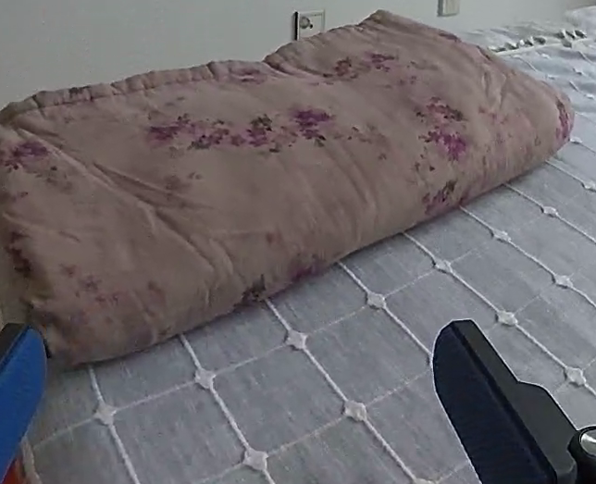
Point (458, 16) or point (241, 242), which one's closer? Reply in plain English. Between point (241, 242) and point (458, 16), the lens is nearest to point (241, 242).
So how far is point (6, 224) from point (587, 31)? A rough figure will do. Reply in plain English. Measured point to point, point (6, 224) and point (587, 31) are 1.01 m apart.
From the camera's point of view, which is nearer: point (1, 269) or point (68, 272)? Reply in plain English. When point (1, 269) and point (68, 272) are compared by distance to the camera, the closer is point (68, 272).
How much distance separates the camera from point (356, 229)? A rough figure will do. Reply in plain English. The distance from the camera to point (356, 229) is 0.44 m.
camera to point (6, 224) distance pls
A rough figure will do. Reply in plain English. The camera depth at point (6, 224) is 0.38 m.
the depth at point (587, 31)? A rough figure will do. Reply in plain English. The range from the camera to point (587, 31) is 0.92 m.
